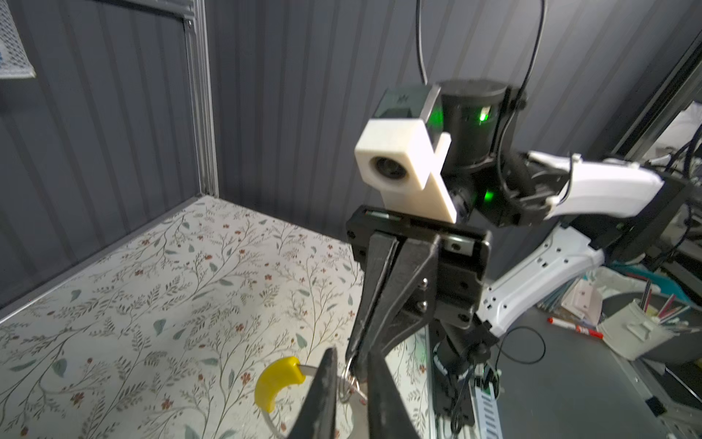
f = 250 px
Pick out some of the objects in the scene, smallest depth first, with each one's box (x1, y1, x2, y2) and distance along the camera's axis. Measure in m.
white power strip: [473, 383, 503, 439], 0.433 m
white pen holder: [597, 301, 677, 360], 0.619 m

